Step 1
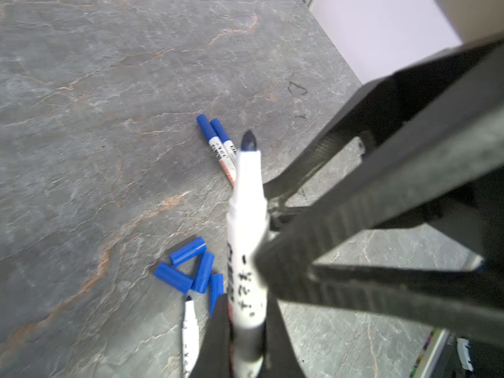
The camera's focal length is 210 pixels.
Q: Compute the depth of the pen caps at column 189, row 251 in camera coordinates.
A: 201 millimetres
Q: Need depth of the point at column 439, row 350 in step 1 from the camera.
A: 307 millimetres
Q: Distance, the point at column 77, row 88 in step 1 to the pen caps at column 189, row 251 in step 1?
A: 209 millimetres
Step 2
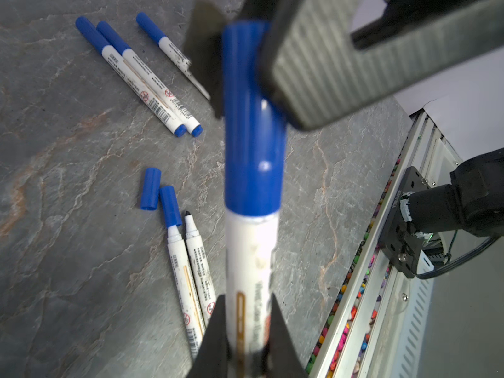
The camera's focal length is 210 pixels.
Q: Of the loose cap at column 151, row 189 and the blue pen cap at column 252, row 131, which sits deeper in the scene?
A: the loose cap
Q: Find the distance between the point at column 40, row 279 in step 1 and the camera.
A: 157 millimetres
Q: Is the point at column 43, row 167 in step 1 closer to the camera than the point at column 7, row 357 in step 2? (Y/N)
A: N
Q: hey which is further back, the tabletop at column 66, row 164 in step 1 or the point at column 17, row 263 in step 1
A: the tabletop at column 66, row 164 in step 1
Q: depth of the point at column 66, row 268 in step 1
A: 166 millimetres
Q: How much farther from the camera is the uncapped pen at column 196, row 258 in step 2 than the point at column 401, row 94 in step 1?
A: 89 millimetres
